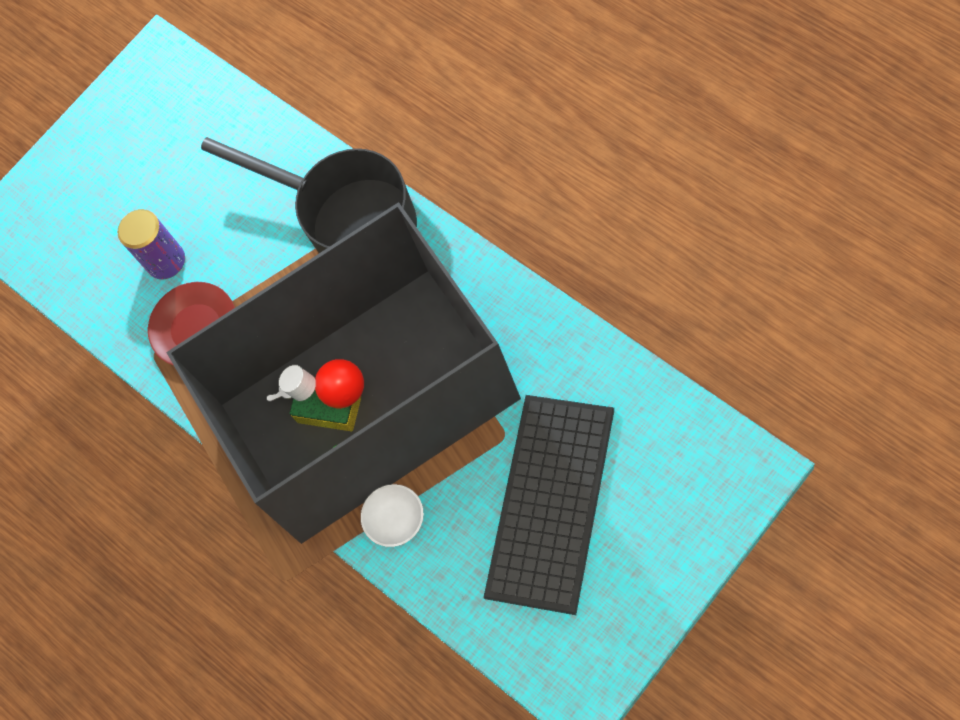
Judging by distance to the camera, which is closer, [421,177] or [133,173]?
[133,173]

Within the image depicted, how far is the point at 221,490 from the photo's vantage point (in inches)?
115.49

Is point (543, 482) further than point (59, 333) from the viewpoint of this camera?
No

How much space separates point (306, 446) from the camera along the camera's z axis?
2.164 meters

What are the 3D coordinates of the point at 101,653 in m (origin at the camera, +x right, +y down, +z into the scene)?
(-0.734, 0.569, 2.852)

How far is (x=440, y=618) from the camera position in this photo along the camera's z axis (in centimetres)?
204.3

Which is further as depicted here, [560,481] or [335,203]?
[335,203]

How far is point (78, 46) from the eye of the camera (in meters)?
3.386

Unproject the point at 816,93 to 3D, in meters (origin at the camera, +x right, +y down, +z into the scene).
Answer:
(0.694, -0.550, 3.034)

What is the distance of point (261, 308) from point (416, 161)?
1149 mm

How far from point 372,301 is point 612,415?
1.332ft

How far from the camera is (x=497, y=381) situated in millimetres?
2037

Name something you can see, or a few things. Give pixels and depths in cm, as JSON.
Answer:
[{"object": "can", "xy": [151, 244], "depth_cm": 220.4}, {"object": "cylinder", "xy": [297, 383], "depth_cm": 206.6}]

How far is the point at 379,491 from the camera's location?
210.0 cm

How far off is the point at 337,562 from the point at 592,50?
1218 mm

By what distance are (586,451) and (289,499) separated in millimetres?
425

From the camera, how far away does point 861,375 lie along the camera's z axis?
280.4 cm

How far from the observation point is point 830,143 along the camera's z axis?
2.988 meters
